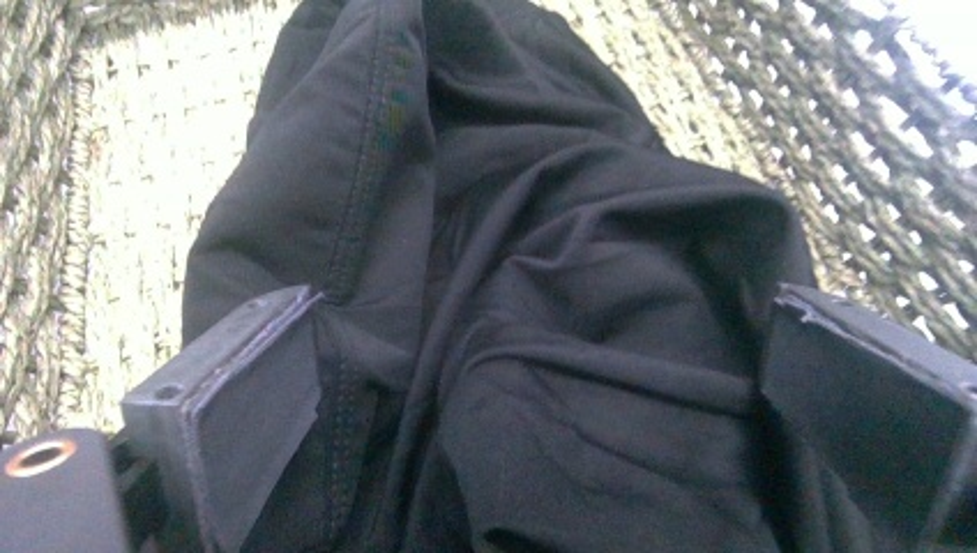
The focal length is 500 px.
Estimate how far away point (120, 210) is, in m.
0.177
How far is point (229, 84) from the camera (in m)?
0.203
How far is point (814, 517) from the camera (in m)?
0.087
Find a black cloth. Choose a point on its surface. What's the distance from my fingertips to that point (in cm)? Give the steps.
Where the fingertips would meet: at (534, 305), depth ~ 11.2 cm
Black cloth: at (547, 266), depth ~ 11.0 cm
Forward = object depth - fingertip depth = 11.0 - 11.2 = -0.2 cm
Right of the fingertips ~ 0.3 cm
Down from the fingertips ~ -0.9 cm
Distance = sqrt(forward**2 + right**2 + down**2) = sqrt((-0.2)**2 + 0.3**2 + (-0.9)**2) = 1.0 cm
